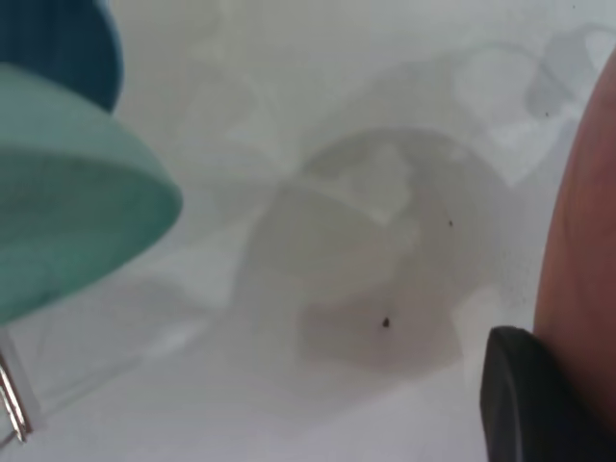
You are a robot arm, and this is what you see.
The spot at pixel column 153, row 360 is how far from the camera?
0.248 m
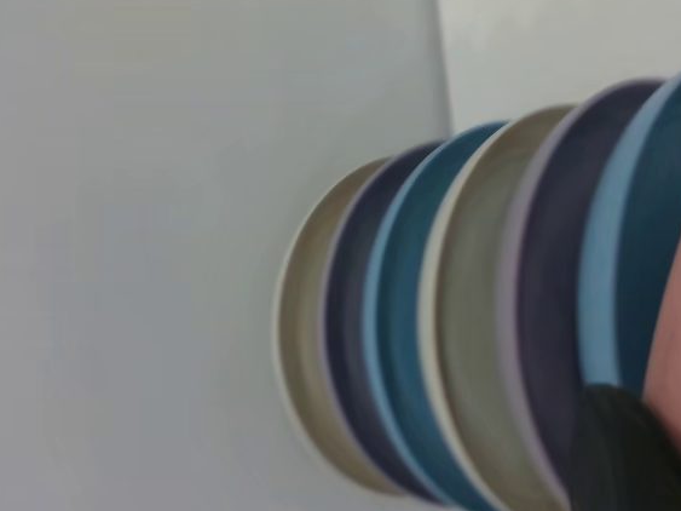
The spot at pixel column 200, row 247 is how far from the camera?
0.378 m
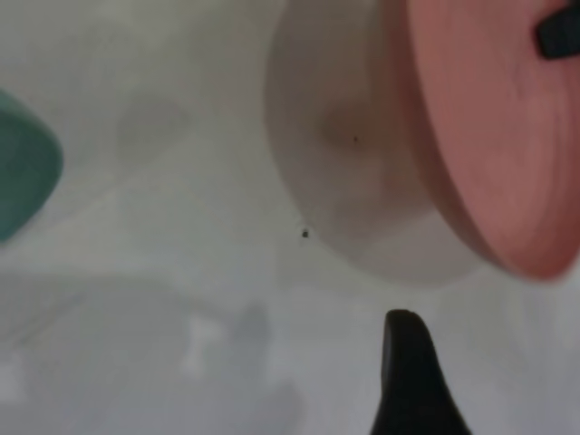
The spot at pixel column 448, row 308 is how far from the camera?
0.340 m
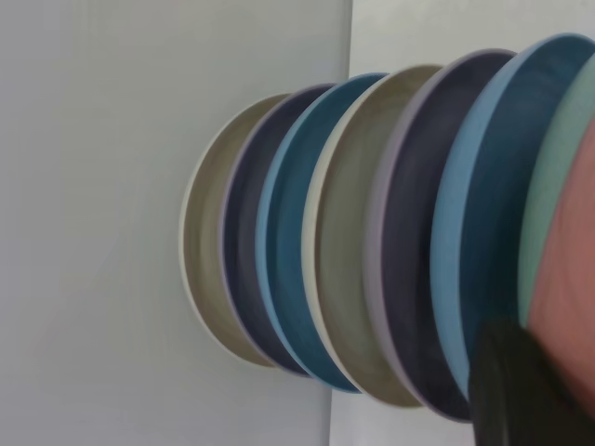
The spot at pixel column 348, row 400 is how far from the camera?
0.518 m
